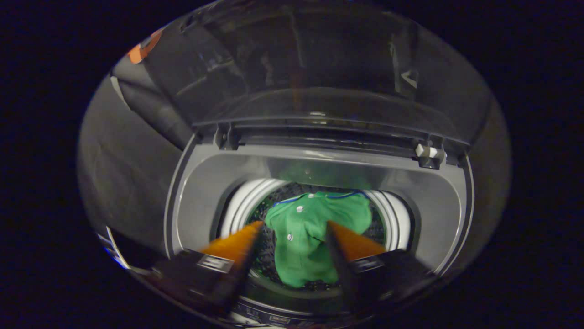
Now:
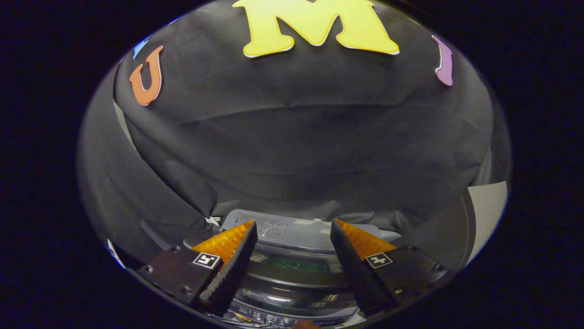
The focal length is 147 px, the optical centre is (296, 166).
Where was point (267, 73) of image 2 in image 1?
out of view
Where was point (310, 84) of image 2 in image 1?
out of view
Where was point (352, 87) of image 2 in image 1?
out of view
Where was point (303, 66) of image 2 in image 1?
out of view
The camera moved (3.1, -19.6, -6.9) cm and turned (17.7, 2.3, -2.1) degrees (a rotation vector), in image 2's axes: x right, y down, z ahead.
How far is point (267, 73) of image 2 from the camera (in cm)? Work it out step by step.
Same point in image 1: out of view, so can't triangulate
Estimated depth ~ 27.2 cm
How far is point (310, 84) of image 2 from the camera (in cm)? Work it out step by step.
Same point in image 1: out of view, so can't triangulate
Estimated depth ~ 28.9 cm
